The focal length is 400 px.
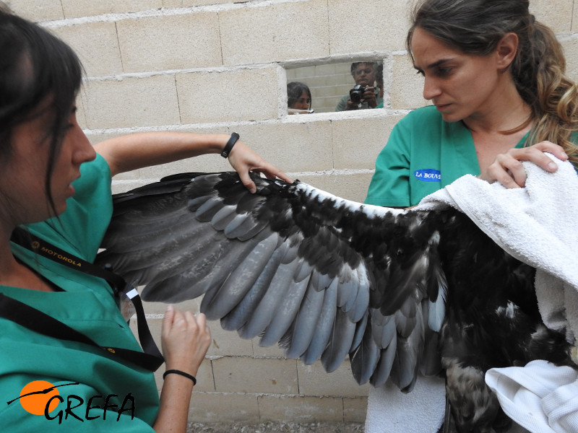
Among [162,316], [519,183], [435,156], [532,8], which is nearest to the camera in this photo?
[519,183]

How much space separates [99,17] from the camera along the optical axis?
1.94 metres

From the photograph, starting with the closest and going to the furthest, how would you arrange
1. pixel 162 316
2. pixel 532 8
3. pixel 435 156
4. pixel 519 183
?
pixel 519 183
pixel 435 156
pixel 532 8
pixel 162 316

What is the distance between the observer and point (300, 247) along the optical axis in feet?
4.43

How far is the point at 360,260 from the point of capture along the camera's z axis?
1.30m

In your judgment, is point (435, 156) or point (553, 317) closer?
point (553, 317)

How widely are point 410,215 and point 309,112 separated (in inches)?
41.0

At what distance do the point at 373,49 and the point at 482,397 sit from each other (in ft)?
4.68

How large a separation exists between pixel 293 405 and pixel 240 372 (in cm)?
37

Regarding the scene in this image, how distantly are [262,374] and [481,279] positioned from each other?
1504 millimetres

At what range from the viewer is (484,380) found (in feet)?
3.81

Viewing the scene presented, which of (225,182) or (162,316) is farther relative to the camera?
(162,316)

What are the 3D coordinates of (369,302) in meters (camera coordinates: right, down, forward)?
(0.26, 0.28, 1.30)

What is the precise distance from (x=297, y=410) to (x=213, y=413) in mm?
514

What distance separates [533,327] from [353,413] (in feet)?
4.80

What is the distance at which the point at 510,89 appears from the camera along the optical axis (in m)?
1.15

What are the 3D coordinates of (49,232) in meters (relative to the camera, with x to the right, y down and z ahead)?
(-0.52, 0.04, 0.88)

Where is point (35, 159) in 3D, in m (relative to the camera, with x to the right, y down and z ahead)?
(-0.39, -0.09, 0.61)

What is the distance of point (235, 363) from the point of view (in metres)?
2.29

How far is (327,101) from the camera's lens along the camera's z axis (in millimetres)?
2113

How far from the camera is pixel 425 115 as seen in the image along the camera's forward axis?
4.15 feet

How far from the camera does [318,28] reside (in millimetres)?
1807

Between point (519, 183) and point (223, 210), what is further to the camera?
point (223, 210)
